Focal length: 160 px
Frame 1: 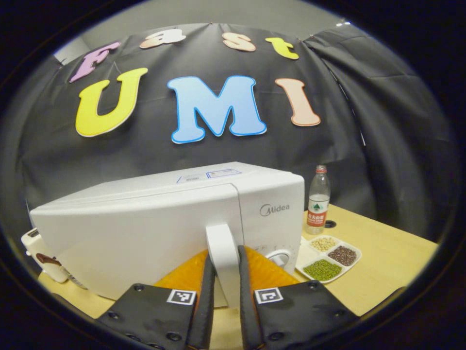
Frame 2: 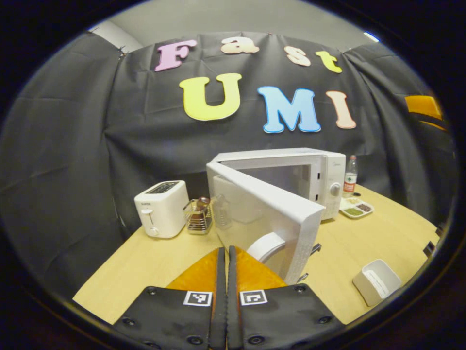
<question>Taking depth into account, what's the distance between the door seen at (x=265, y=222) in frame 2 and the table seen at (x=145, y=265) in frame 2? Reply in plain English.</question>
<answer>The straight-line distance between the door seen at (x=265, y=222) in frame 2 and the table seen at (x=145, y=265) in frame 2 is 40.7 centimeters.</answer>
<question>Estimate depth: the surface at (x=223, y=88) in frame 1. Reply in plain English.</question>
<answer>The range from the camera to the surface at (x=223, y=88) in frame 1 is 51.9 centimeters.</answer>
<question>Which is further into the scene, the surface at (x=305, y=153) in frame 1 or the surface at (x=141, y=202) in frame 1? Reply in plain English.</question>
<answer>Out of the surface at (x=305, y=153) in frame 1 and the surface at (x=141, y=202) in frame 1, the one further from the camera is the surface at (x=305, y=153) in frame 1.</answer>
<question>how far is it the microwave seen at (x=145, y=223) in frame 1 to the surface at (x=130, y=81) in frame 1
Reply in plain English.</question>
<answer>As the crow flies, the microwave seen at (x=145, y=223) in frame 1 to the surface at (x=130, y=81) in frame 1 is 64.7 centimeters.</answer>
